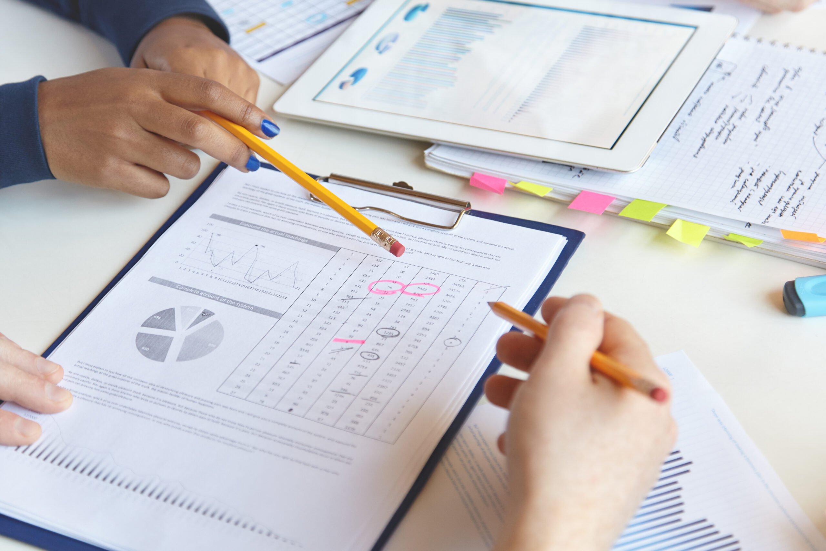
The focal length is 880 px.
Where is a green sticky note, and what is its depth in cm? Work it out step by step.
Position in the image: (642, 210)
Opposite edges: (619, 213), (667, 206)
Span in the image = sqrt((667 - 619)**2 + (213 - 206)**2) = 49 px
Actual span ~ 2.7 cm
Depth = focal length * actual span / span in the image = 880 * 2.7 / 49 = 48.5 cm
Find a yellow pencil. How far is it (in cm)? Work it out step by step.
Position in the image: (310, 185)
Opposite edges: (202, 111), (402, 253)
Span in the image = sqrt((402 - 202)**2 + (253 - 111)**2) = 245 px
Actual span ~ 14.1 cm
Depth = focal length * actual span / span in the image = 880 * 14.1 / 245 = 50.6 cm
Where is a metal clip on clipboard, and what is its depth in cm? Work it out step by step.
Position in the image: (400, 194)
Opposite edges: (316, 178), (465, 212)
Span in the image = sqrt((465 - 316)**2 + (212 - 178)**2) = 153 px
Actual span ~ 9.2 cm
Depth = focal length * actual span / span in the image = 880 * 9.2 / 153 = 52.9 cm
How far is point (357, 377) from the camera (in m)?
0.437
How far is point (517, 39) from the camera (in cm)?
62.4
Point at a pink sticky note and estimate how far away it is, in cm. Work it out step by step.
Position in the image: (591, 202)
Opposite edges: (568, 205), (613, 200)
Span in the image = sqrt((613 - 568)**2 + (205 - 200)**2) = 45 px
Actual span ~ 2.6 cm
Depth = focal length * actual span / span in the image = 880 * 2.6 / 45 = 50.8 cm
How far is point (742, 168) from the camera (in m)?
0.518
